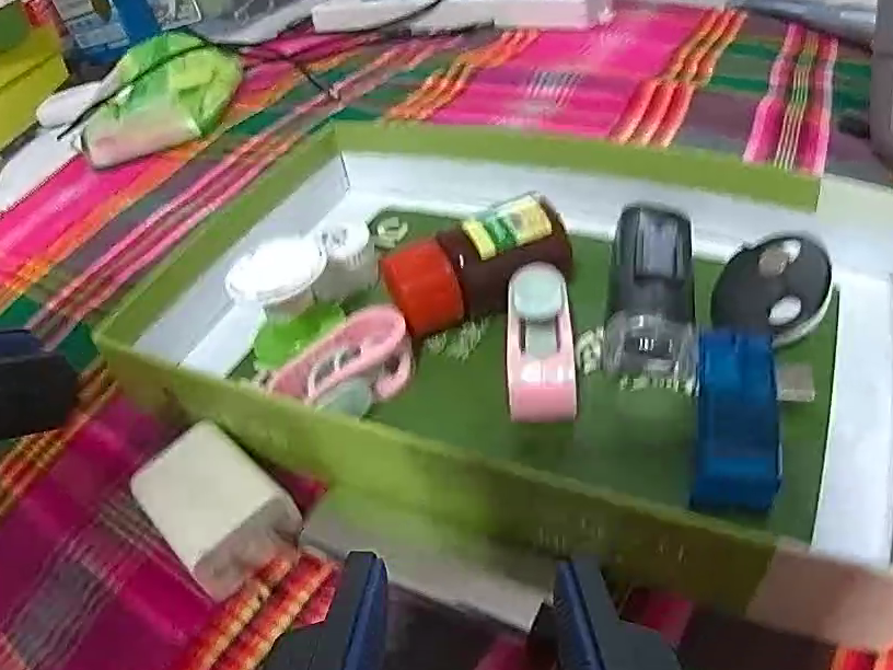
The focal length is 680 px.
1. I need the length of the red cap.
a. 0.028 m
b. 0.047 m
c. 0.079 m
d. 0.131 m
a. 0.028 m
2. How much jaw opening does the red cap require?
0.020 m
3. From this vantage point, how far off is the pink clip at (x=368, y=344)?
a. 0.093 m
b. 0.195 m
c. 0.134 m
b. 0.195 m
